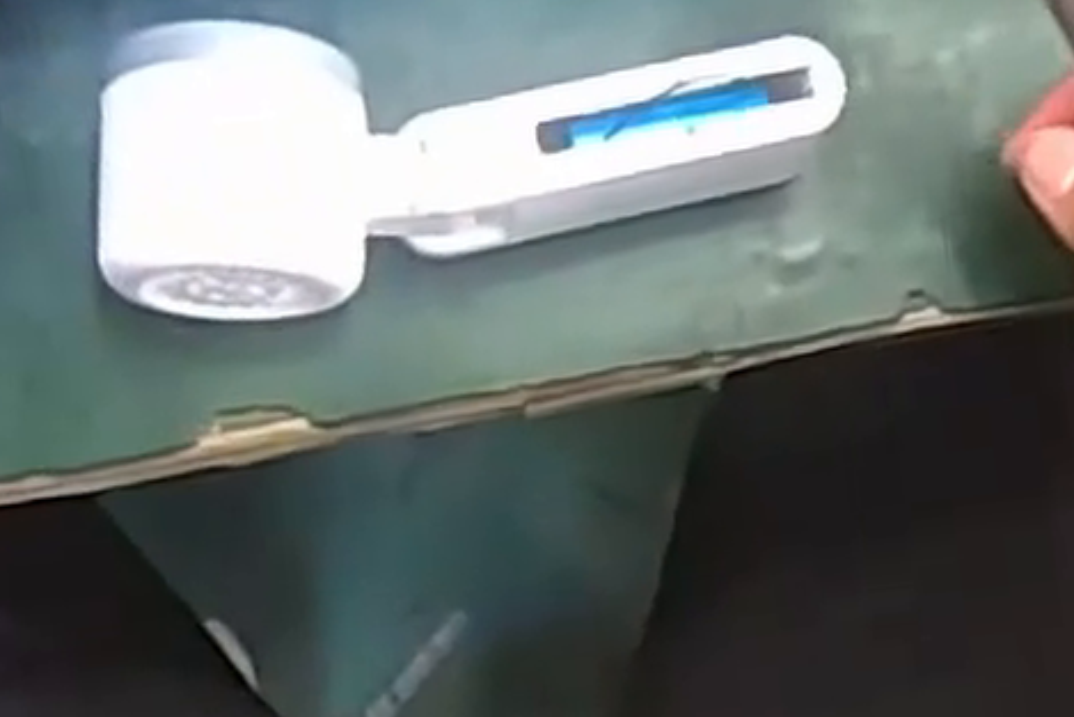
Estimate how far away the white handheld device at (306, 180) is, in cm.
41.3
